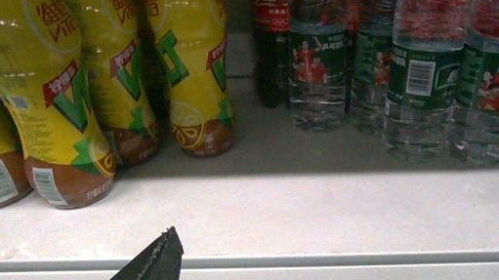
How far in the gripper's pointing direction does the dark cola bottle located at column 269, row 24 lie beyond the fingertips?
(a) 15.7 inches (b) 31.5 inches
(a) 15.7 inches
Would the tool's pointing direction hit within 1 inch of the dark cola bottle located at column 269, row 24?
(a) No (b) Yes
(a) No
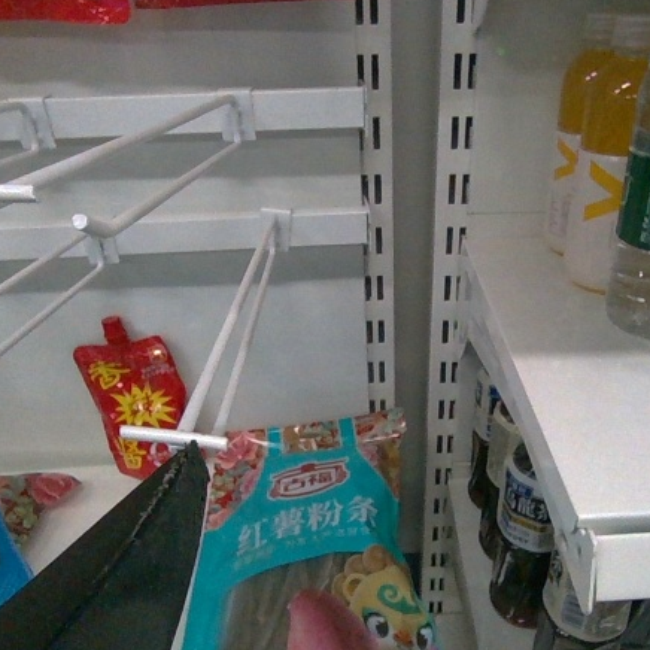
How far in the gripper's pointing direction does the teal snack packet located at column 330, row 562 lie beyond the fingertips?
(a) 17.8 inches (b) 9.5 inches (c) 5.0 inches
(b) 9.5 inches
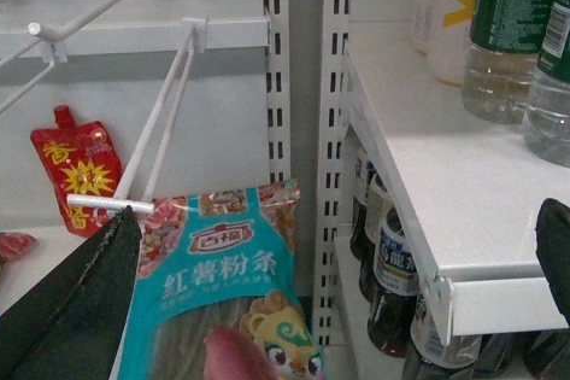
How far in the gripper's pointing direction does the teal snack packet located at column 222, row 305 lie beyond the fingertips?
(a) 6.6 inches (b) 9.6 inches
(b) 9.6 inches
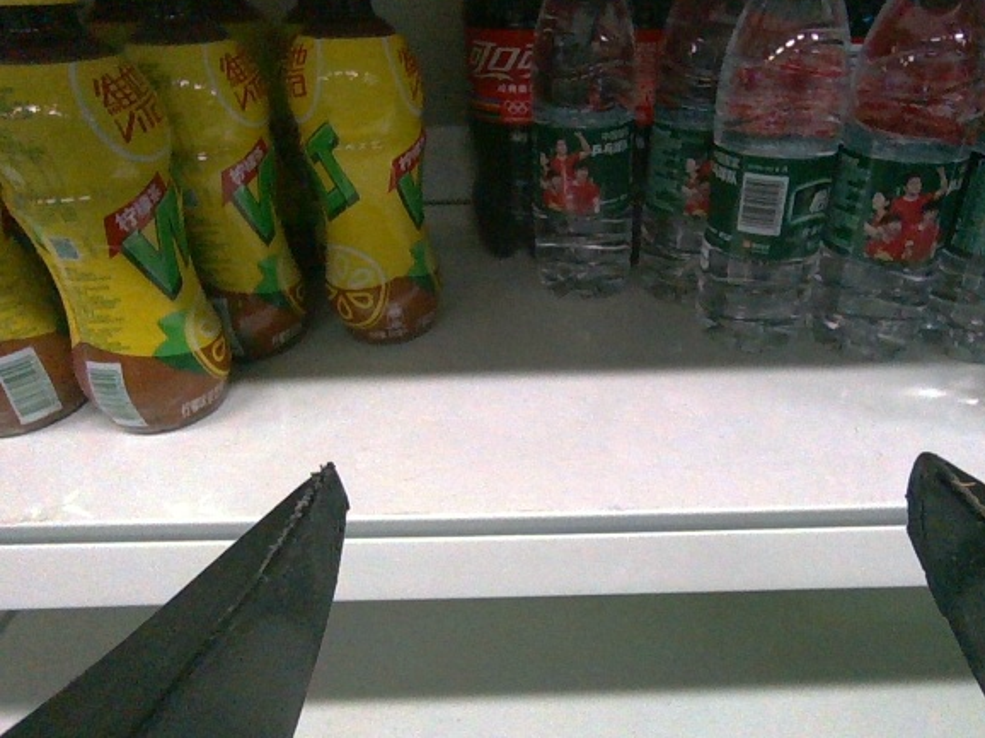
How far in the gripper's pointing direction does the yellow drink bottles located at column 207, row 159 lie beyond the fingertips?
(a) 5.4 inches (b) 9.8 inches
(b) 9.8 inches
